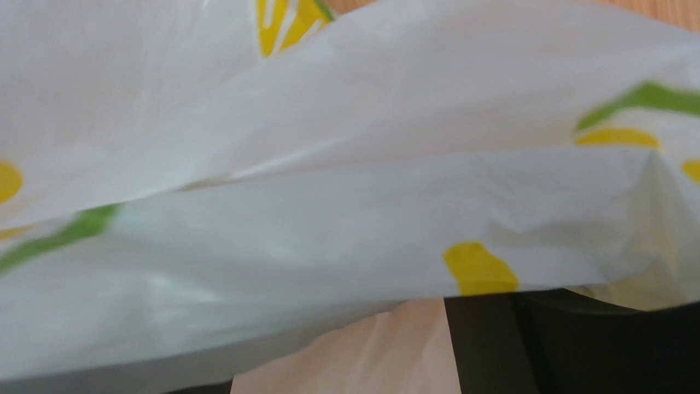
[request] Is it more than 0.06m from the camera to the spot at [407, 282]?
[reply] yes
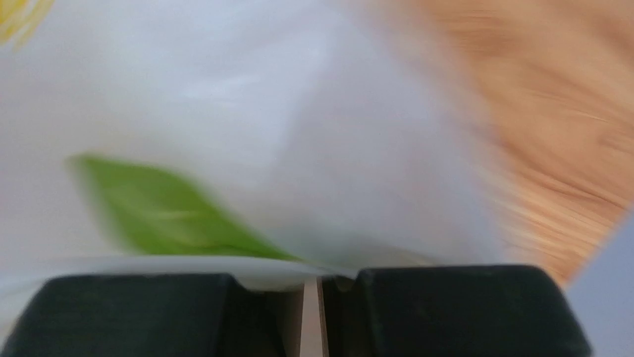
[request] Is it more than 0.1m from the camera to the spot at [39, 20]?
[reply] yes
